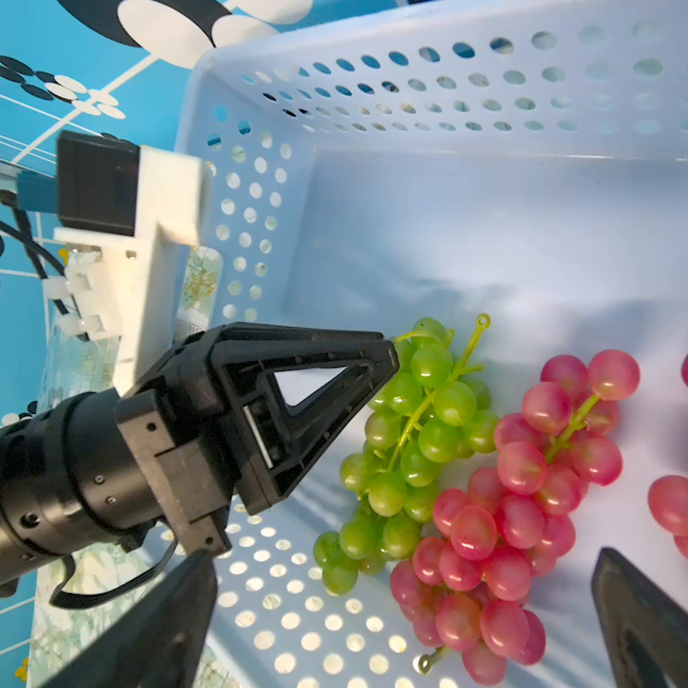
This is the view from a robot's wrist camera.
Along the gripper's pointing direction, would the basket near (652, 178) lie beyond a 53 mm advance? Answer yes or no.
Yes.

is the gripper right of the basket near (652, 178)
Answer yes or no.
No.

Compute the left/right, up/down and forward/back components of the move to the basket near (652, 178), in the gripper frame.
Right by 104 mm, up by 73 mm, forward by 111 mm.

